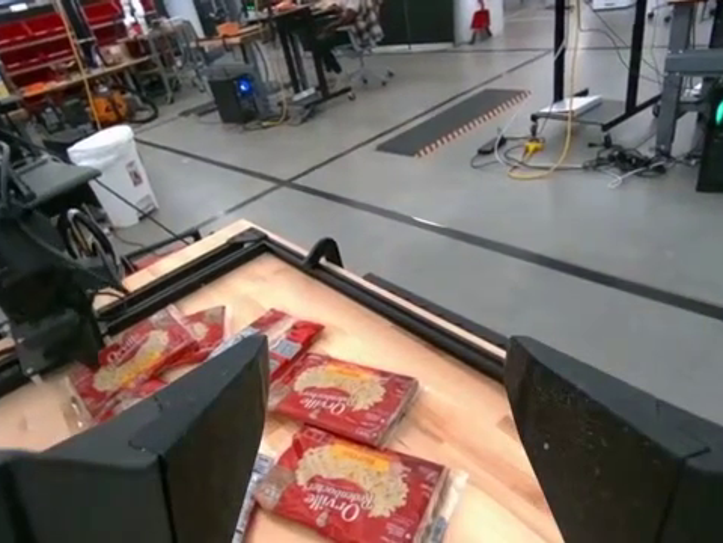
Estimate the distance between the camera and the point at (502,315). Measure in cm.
I'd estimate 204 cm.

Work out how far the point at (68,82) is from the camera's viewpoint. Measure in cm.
The depth is 504 cm.

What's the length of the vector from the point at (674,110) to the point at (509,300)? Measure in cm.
Just about 173 cm.

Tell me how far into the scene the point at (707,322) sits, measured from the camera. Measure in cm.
It's roughly 182 cm from the lens.

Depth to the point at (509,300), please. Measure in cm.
Close to 212 cm.

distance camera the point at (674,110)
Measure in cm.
Maybe 287 cm.

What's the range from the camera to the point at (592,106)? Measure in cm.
332 cm from the camera.

